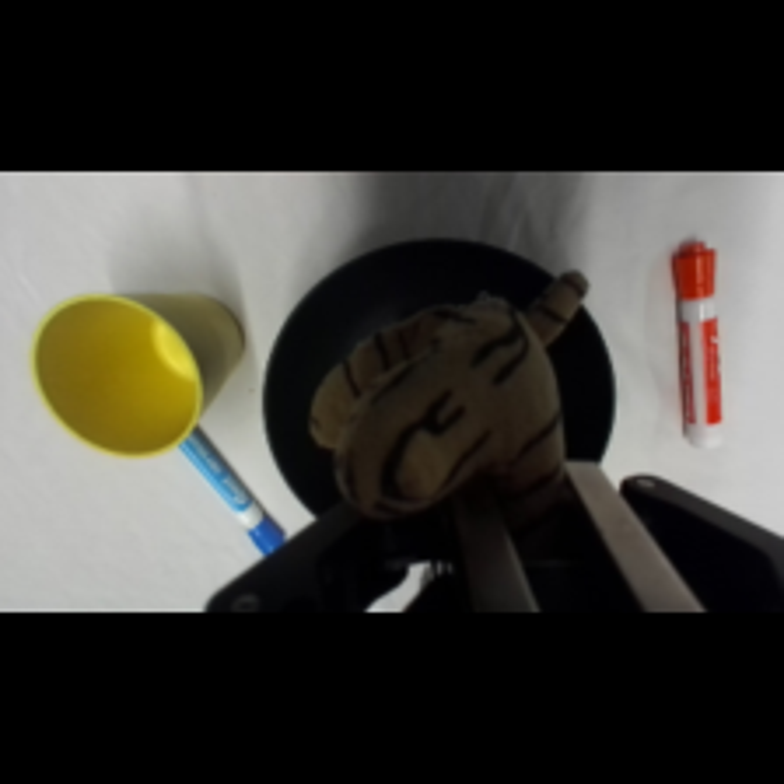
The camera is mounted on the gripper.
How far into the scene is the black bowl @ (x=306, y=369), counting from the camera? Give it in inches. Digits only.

9

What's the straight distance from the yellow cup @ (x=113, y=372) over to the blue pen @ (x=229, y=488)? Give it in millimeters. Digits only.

102

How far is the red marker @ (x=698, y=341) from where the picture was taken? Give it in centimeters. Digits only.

24

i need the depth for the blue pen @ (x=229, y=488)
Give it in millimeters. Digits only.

287

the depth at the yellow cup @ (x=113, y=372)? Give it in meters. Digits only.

0.24

